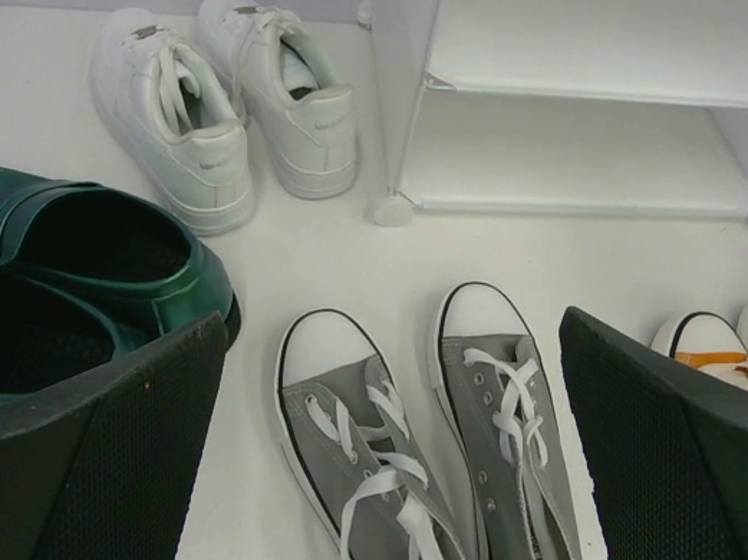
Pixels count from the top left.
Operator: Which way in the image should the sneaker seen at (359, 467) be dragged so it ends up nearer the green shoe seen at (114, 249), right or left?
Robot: left
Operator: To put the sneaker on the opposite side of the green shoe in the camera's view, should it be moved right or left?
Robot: left
